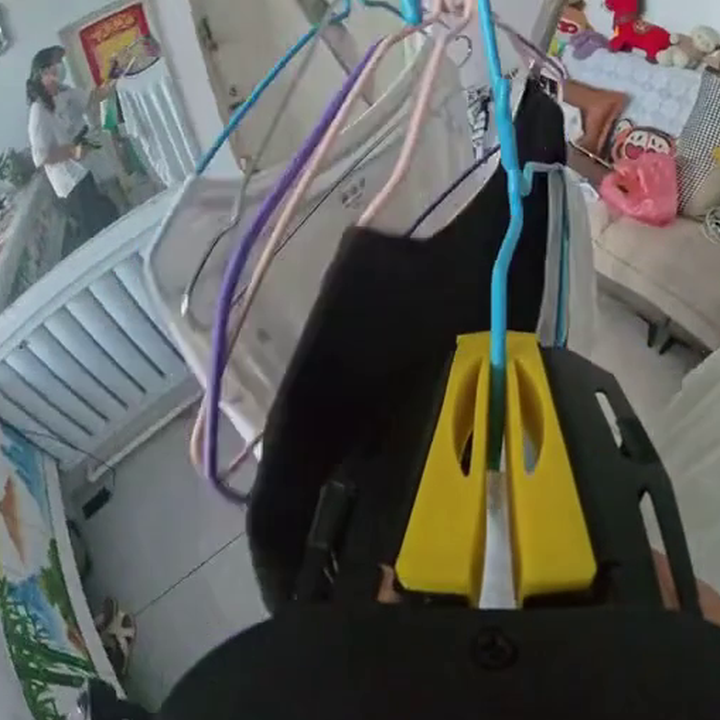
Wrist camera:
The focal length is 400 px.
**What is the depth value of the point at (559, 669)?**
Measured from the camera, the point at (559, 669) is 3.8cm away.

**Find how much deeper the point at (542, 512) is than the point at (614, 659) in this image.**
Subtracting the depth of the point at (614, 659) from that of the point at (542, 512) gives 2.7cm.

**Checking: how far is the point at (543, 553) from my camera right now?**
Measured from the camera, the point at (543, 553) is 5.7cm away.

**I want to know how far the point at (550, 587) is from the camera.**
The scene depth at the point at (550, 587) is 5.4cm.

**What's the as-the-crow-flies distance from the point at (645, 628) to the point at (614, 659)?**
Between the point at (645, 628) and the point at (614, 659), the distance is 0.6cm.

